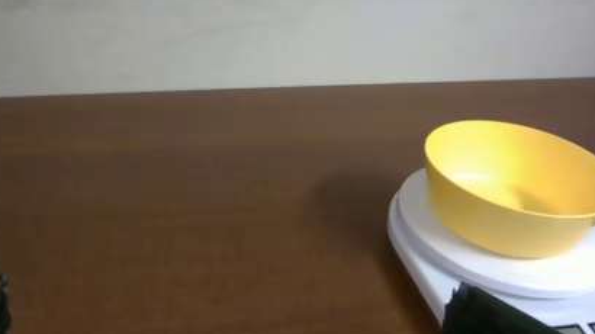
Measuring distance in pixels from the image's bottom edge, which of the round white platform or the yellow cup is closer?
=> the round white platform
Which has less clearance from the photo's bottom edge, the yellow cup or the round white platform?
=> the round white platform
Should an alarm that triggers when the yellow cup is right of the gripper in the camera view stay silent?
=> no
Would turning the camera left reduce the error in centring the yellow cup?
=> no
